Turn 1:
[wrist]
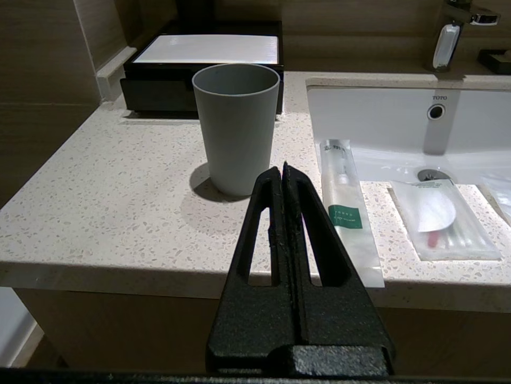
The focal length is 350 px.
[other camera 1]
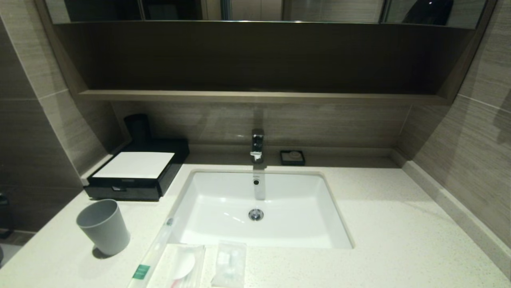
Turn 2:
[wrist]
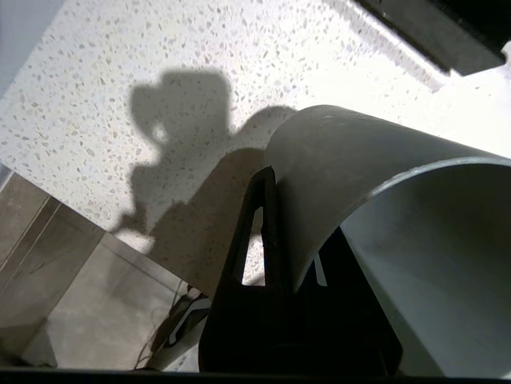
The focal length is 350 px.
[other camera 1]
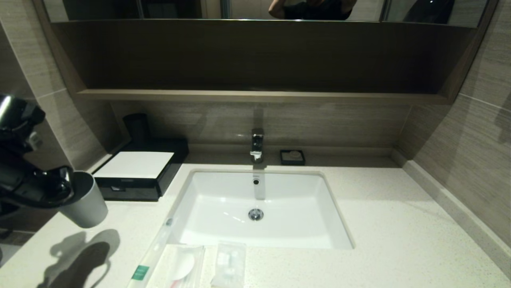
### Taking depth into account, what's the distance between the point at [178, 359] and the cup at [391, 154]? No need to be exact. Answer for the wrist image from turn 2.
1.00 m.

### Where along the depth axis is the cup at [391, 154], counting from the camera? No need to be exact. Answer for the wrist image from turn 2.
0.09 m.

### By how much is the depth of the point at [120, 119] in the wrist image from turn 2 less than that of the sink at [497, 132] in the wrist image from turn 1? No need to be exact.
0.35 m.

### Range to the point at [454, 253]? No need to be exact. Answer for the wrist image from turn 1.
0.29 m.

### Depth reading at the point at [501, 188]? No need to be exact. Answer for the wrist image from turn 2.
0.12 m.

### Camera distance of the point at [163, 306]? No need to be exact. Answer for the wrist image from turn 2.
1.21 m.

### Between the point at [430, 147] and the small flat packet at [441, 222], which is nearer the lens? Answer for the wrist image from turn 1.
The small flat packet at [441, 222].

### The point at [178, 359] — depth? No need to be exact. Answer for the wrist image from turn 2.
0.94 m.

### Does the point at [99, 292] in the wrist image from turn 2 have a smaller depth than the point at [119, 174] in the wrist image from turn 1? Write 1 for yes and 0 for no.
0

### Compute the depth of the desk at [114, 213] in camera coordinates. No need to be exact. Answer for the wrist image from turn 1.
0.33 m.

